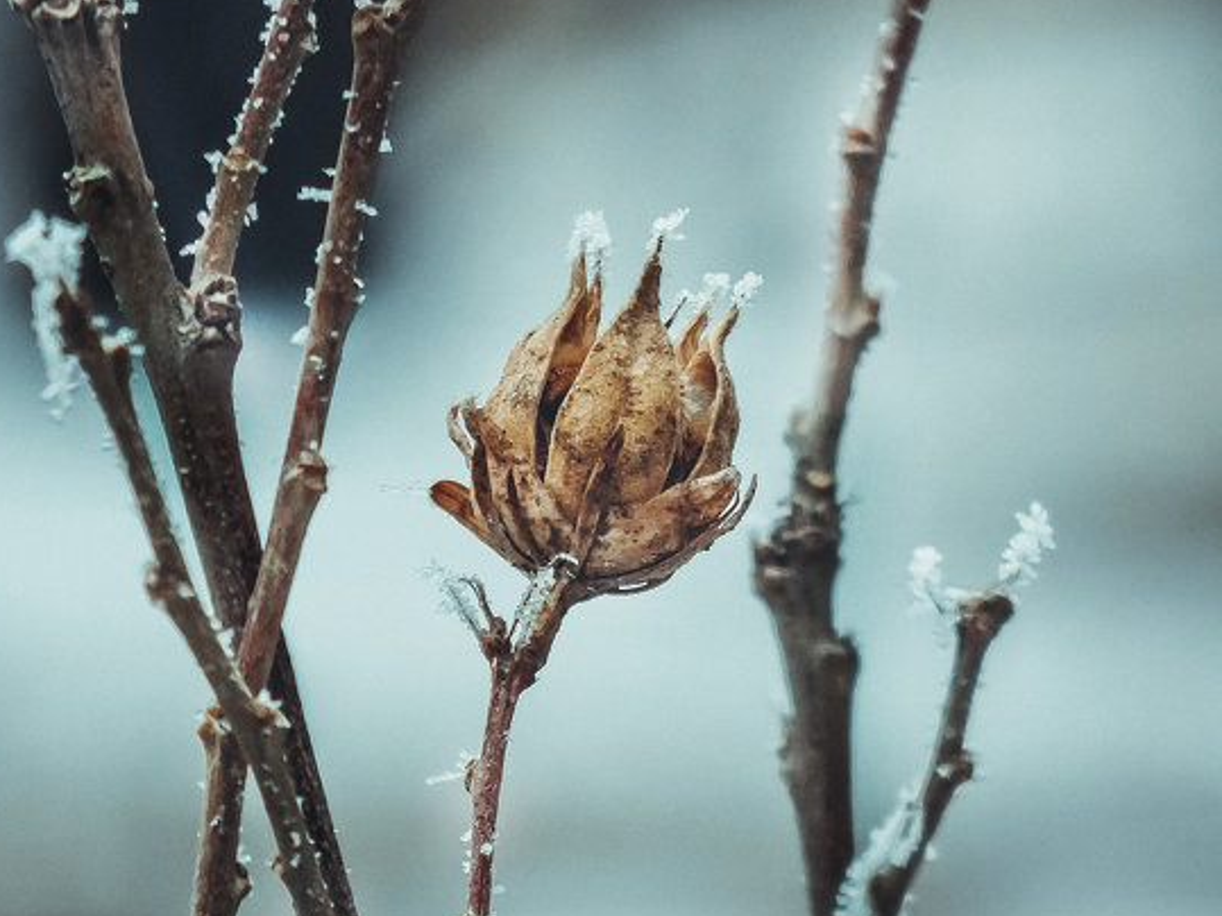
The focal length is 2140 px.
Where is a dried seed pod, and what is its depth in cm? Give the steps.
Position in the image: (604, 440)
Edges: (527, 567), (699, 309)
Span in pixels = √((699 - 527)² + (567 - 309)²) = 310 px
True span ≈ 2.3 cm
Distance from the camera = focal length × true span / span in pixels = 2140 × 2.3 / 310 = 15.9 cm
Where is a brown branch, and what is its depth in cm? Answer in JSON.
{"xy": [357, 189], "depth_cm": 15.6}
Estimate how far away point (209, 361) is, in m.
0.162
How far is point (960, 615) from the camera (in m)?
0.146
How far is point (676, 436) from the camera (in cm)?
16.0
